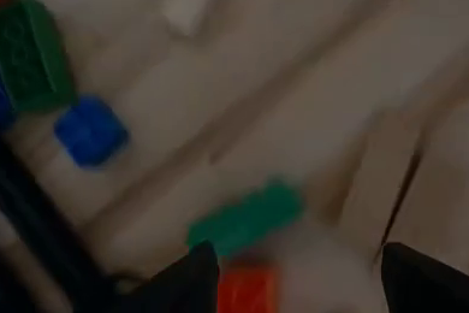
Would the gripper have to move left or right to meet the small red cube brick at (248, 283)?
Left
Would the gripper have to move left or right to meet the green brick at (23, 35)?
Left
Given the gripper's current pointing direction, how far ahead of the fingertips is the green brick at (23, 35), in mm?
156 mm
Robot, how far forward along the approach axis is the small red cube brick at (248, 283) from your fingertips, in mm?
90 mm
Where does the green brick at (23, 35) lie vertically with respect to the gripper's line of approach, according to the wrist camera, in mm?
Up: 67 mm
